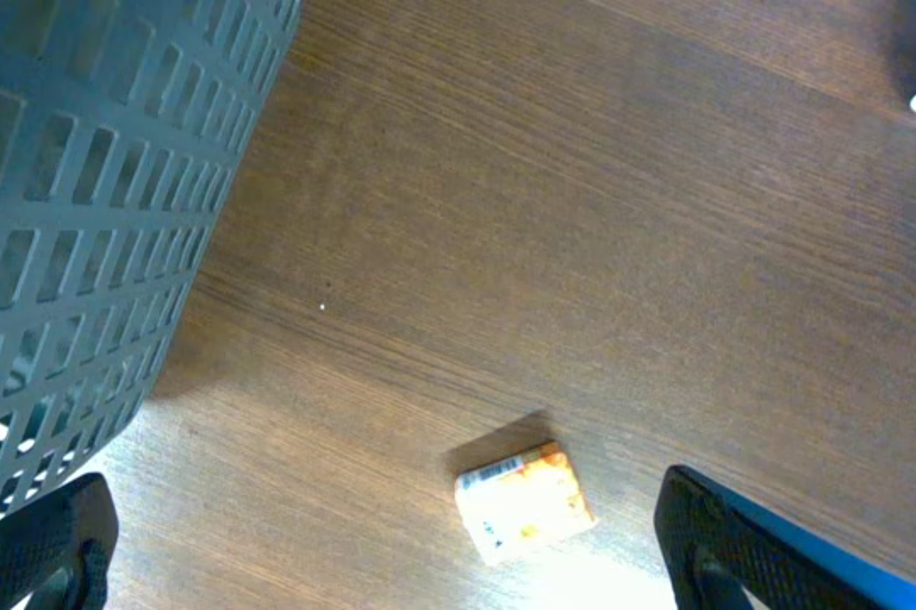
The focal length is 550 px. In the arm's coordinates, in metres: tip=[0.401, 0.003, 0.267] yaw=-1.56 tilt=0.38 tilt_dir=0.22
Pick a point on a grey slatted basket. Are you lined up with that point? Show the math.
Grey slatted basket: at (55, 119)
Going straight down, the gripper lands at: (423, 324)
Gap right in the image ≈ -0.099 m
Gap up in the image ≈ 0.081 m
Image right, in the arm's axes = (cos(yaw), sin(yaw)) = (cos(-1.56), sin(-1.56)) = (0.011, -1.000)
Image up, in the arm's axes = (-sin(yaw), cos(yaw)) = (1.000, 0.011)
Move = gap right × image right + gap up × image up = -0.099 × (0.011, -1.000) + 0.081 × (1.000, 0.011) = (0.080, 0.100) m
New position = tip + move = (0.401, 0.003) + (0.080, 0.100) = (0.481, 0.103) m
Distance to move = √(0.080² + 0.100²) = 0.128 m
Lined up (within 0.02 m)? 0.128 ≥ 0.02, so no
